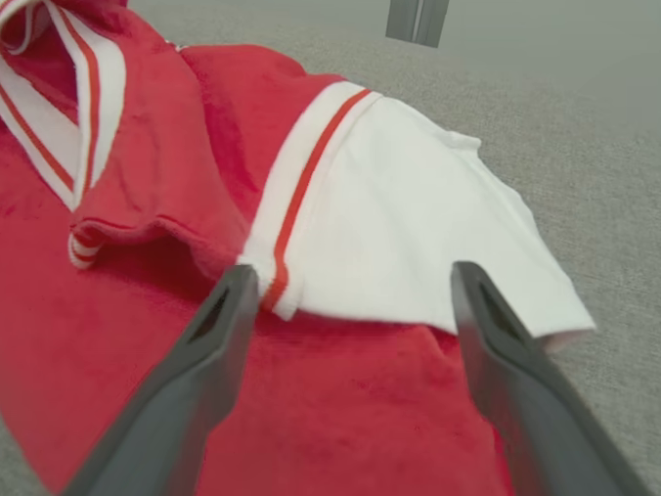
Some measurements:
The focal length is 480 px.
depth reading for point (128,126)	0.147 meters
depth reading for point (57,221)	0.162 meters
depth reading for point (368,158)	0.178 meters
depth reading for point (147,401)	0.072 meters
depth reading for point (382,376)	0.123 meters
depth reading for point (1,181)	0.168 meters
